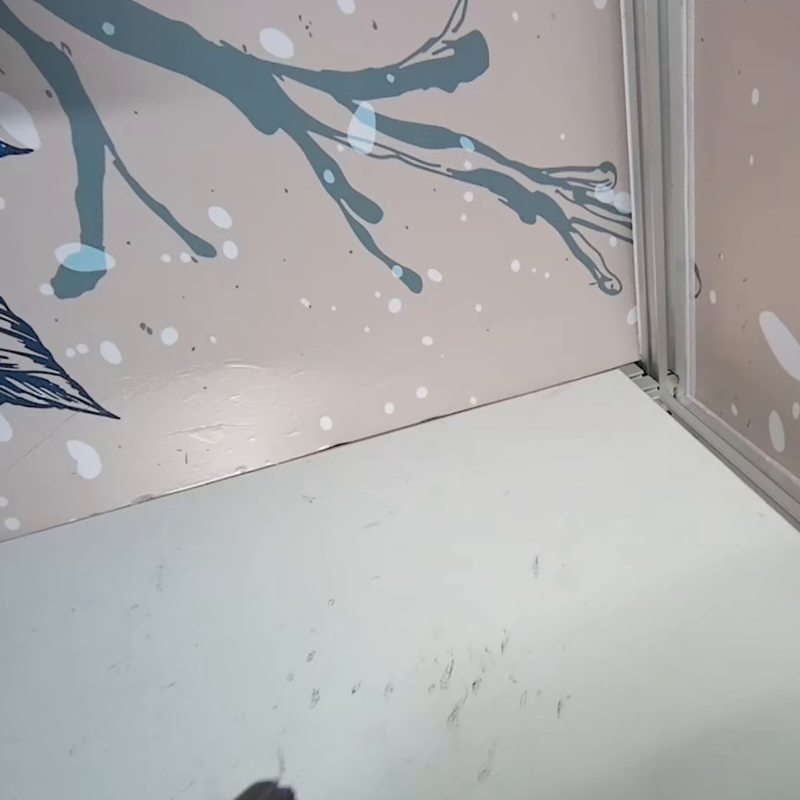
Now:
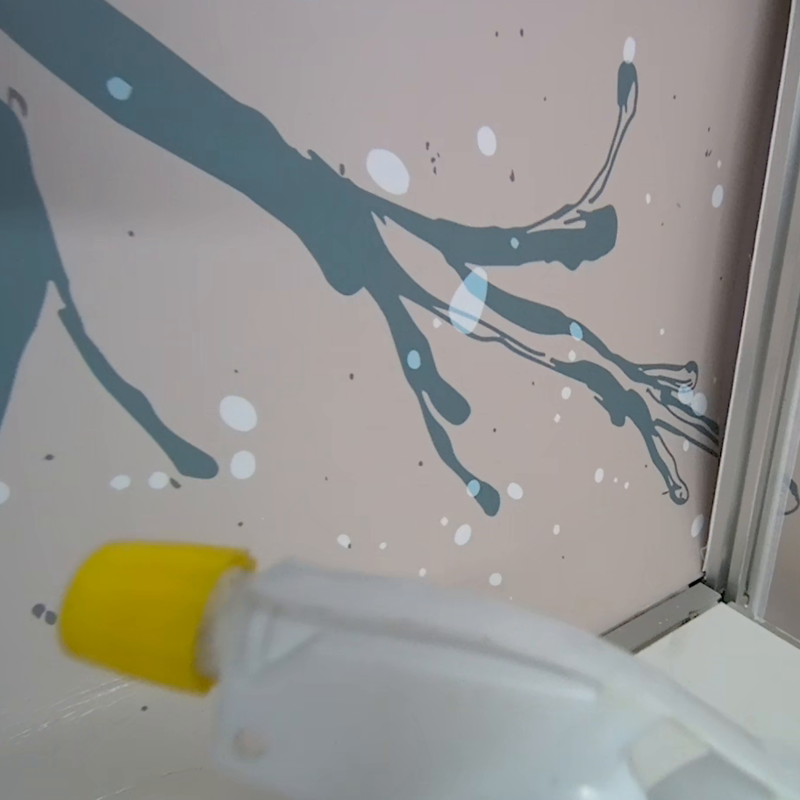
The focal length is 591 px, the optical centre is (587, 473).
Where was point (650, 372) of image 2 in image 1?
[557, 174]
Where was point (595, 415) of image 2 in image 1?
[502, 214]
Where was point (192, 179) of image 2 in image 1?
[159, 74]
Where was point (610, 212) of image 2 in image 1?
[476, 36]
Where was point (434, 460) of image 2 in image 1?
[361, 250]
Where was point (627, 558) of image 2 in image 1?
[555, 336]
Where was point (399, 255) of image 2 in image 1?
[299, 102]
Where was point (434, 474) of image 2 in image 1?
[363, 259]
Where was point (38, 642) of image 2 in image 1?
[146, 343]
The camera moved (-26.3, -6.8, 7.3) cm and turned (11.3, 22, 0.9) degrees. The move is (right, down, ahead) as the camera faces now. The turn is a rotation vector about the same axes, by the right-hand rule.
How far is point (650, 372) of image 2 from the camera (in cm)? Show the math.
Same point in image 1: (557, 174)
Lens distortion: small, but non-square pixels can throw off triangulation
Estimated depth: about 40.7 cm
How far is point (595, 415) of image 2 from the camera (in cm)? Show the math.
Same point in image 1: (502, 214)
Lens distortion: small, but non-square pixels can throw off triangulation
Estimated depth: about 38.2 cm
